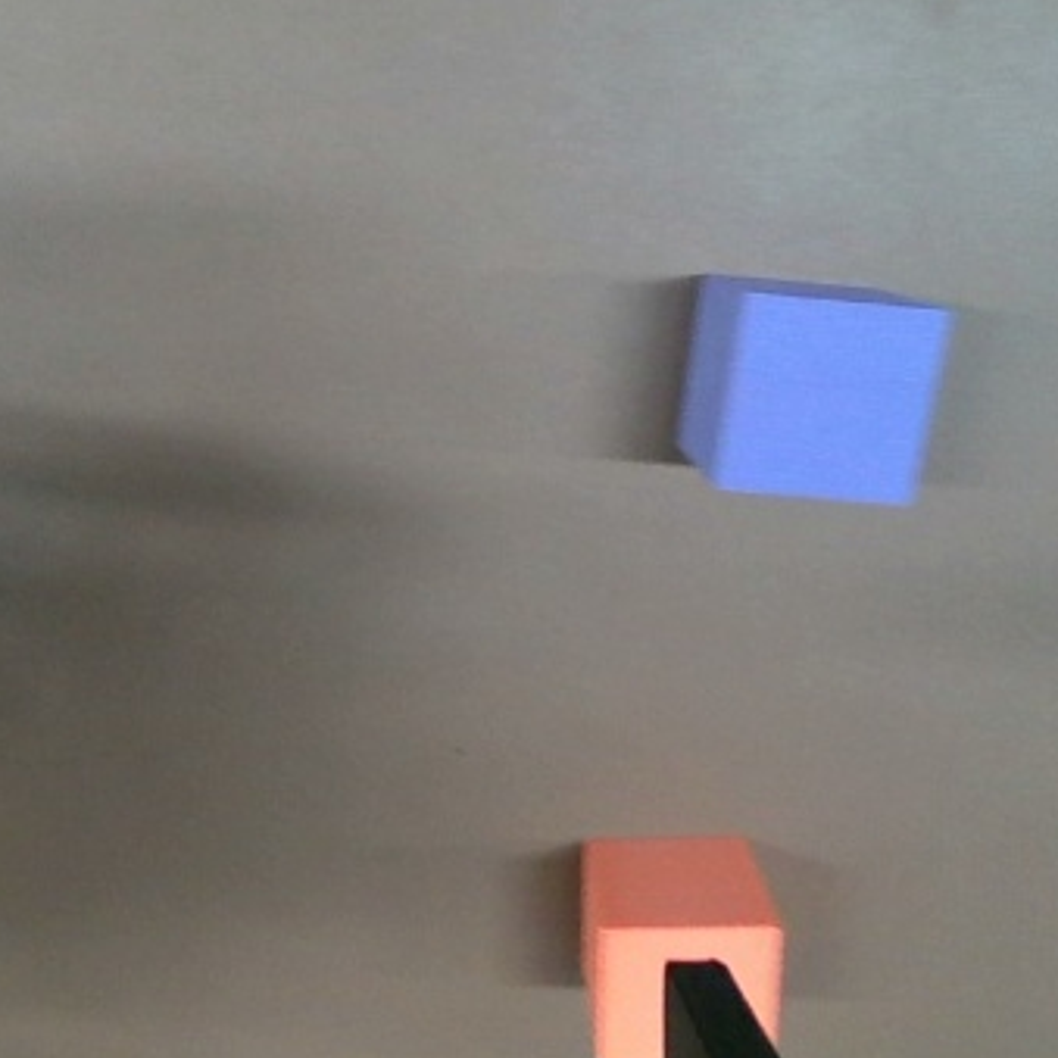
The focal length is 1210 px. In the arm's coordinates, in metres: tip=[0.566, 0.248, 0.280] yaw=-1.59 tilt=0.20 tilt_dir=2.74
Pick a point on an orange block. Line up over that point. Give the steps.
Orange block: pixel (681, 897)
Where the gripper would land: (408, 477)
Gap right in the image ≈ 0.100 m
Gap up in the image ≈ -0.149 m
Image right, in the arm's axes = (cos(yaw), sin(yaw)) = (cos(-1.59), sin(-1.59)) = (-0.019, -1.000)
Image up, in the arm's axes = (-sin(yaw), cos(yaw)) = (1.000, -0.019)
Move = gap right × image right + gap up × image up = 0.100 × (-0.019, -1.000) + (-0.149) × (1.000, -0.019) = (-0.151, -0.097) m
New position = tip + move = (0.566, 0.248) + (-0.151, -0.097) = (0.415, 0.151) m
Distance to move = √((-0.151)² + (-0.097)²) = 0.179 m
Already lined up (within 0.02 m)? 0.179 ≥ 0.02, so no
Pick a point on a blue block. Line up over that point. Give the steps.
Blue block: pixel (813, 382)
Where the gripper would land: (408, 477)
Gap right in the image ≈ 0.122 m
Gap up in the image ≈ 0.044 m
Image right, in the arm's axes = (cos(yaw), sin(yaw)) = (cos(-1.59), sin(-1.59)) = (-0.019, -1.000)
Image up, in the arm's axes = (-sin(yaw), cos(yaw)) = (1.000, -0.019)
Move = gap right × image right + gap up × image up = 0.122 × (-0.019, -1.000) + 0.044 × (1.000, -0.019) = (0.042, -0.123) m
New position = tip + move = (0.566, 0.248) + (0.042, -0.123) = (0.608, 0.125) m
Distance to move = √(0.042² + (-0.123)²) = 0.130 m
Already lined up (within 0.02 m)? 0.130 ≥ 0.02, so no
